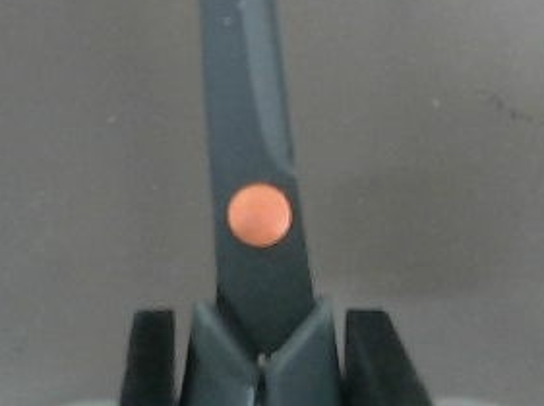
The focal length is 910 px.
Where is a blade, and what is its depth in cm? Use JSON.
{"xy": [264, 279], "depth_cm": 14.1}
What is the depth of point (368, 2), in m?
0.183
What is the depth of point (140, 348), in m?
0.140
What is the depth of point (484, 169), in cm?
18.8
